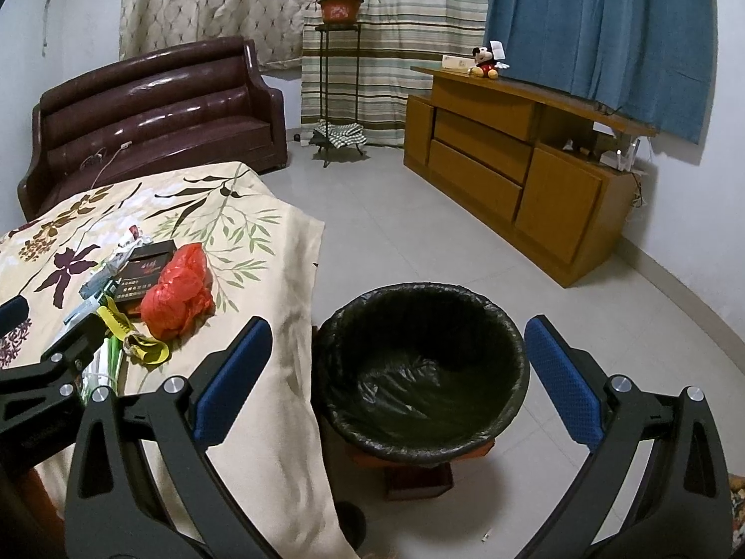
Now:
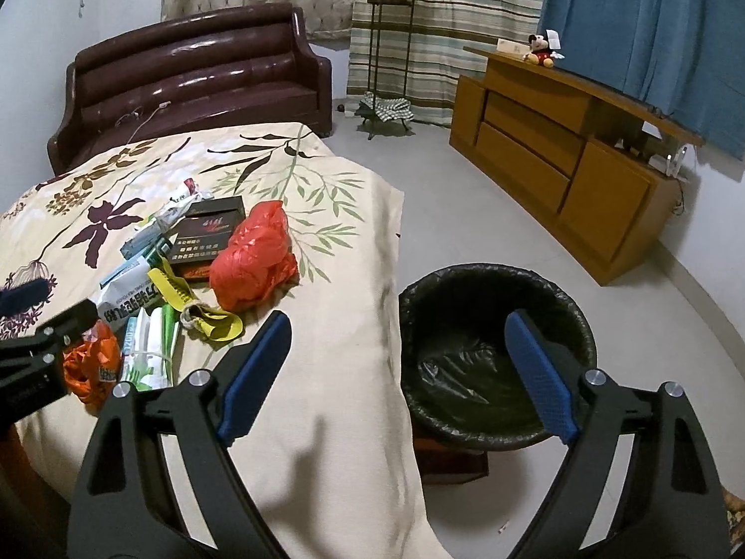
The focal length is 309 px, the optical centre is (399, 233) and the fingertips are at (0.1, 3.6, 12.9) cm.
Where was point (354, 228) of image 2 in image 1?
[265, 262]
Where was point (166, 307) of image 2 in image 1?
[112, 338]
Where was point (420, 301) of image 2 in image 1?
[348, 324]
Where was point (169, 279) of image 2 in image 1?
[114, 314]
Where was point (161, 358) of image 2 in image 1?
[107, 378]
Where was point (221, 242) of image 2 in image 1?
[153, 282]
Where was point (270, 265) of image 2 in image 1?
[185, 299]
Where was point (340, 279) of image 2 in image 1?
[247, 309]
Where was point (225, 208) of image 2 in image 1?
[159, 251]
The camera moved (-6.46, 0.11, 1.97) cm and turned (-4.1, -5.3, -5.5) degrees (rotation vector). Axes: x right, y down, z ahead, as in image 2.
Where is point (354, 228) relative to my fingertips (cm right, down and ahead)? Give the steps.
Same point in image 1: (265, 262)
Lens distortion: too large to triangulate
Estimated depth: about 26.7 cm
Right of the camera = (x - centre x) * depth / focal length = (354 - 399) * 26.7 / 309 = -3.9 cm
Down from the camera = (y - centre y) * depth / focal length = (228 - 233) * 26.7 / 309 = -0.4 cm
From the fingertips = (right, down, depth) - fingertips = (-3.9, -0.4, 26.7) - (0.1, 3.6, 12.9) = (-4.0, -4.0, 13.8) cm
Would closing now pinch that exact spot? no
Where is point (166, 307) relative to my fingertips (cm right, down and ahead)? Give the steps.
Same point in image 1: (112, 338)
Lens distortion: too large to triangulate
Estimated depth: about 15.9 cm
Right of the camera: about -15.6 cm
Down from the camera: about 4.9 cm
From the fingertips = (right, down, depth) - fingertips = (-15.6, 4.9, 15.9) - (0.1, 3.6, 12.9) = (-15.7, 1.3, 3.0) cm
Would closing now pinch that exact spot? no
